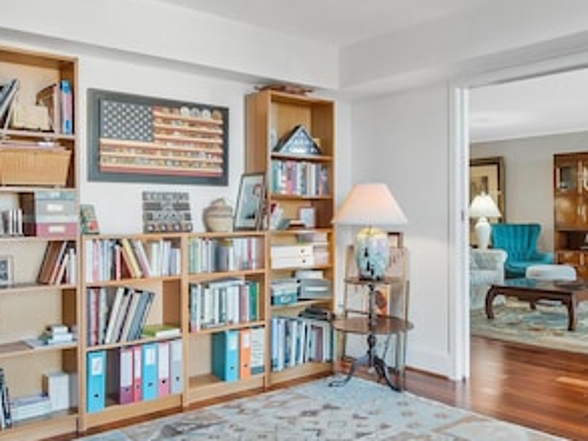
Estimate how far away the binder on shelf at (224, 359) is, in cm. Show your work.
Edge pixels: (224, 330), (224, 382)
Physical size ≈ 33.6 cm
Apparent size = 382 - 330 = 52 px
Focal length ≈ 610 px
Depth = focal length · physical size / apparent size = 610 · 33.6 / 52 = 394.2 cm
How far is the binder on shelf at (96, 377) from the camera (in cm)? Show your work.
Edge pixels: (96, 350), (96, 412)
Physical size ≈ 33.8 cm
Apparent size = 412 - 350 = 62 px
Depth = focal length · physical size / apparent size = 610 · 33.8 / 62 = 332.5 cm
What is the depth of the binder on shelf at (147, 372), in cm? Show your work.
Edge pixels: (146, 343), (146, 400)
Physical size ≈ 33.4 cm
Apparent size = 400 - 343 = 57 px
Depth = focal length · physical size / apparent size = 610 · 33.4 / 57 = 357.4 cm
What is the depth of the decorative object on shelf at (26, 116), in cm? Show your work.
Edge pixels: (8, 115), (51, 121)
Physical size ≈ 22.9 cm
Apparent size = √((51 - 8)² + (121 - 115)²) = 43 px
Depth = focal length · physical size / apparent size = 610 · 22.9 / 43 = 324.9 cm
